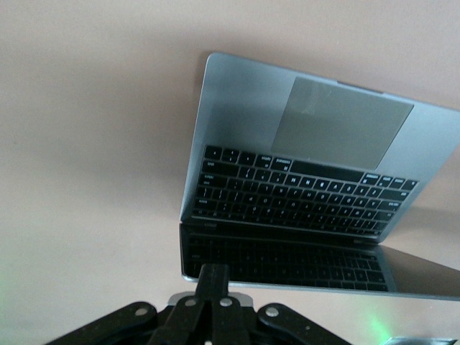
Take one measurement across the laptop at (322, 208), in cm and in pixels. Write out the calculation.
Real span ~ 22.9 cm
Endpoints: (317, 289), (331, 80)
Span in pixels = sqrt((331 - 317)**2 + (289 - 80)**2) = 209 px
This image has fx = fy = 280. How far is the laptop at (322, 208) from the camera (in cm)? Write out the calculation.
Distance from the camera = focal length * real span / span in pixels = 280 * 22.9 / 209 = 30.7 cm
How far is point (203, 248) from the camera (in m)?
0.328
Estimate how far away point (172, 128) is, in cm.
28.8
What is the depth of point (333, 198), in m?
0.356
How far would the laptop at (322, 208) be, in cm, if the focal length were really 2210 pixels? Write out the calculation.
Distance from the camera = focal length * real span / span in pixels = 2210 * 22.9 / 209 = 242.1 cm
